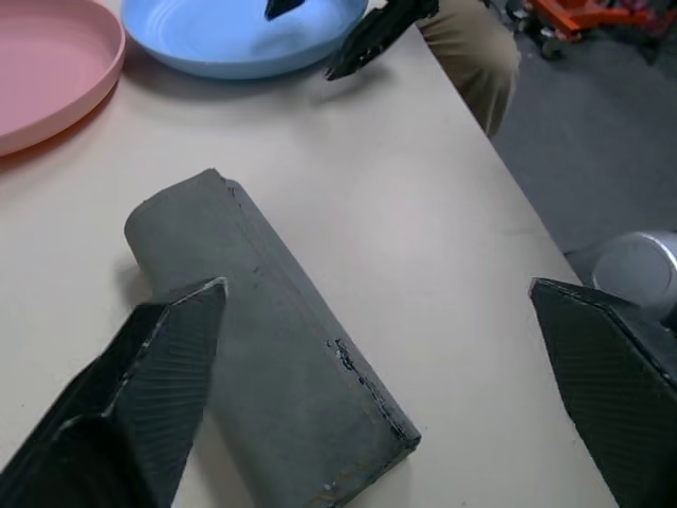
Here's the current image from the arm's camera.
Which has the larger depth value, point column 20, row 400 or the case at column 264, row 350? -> point column 20, row 400
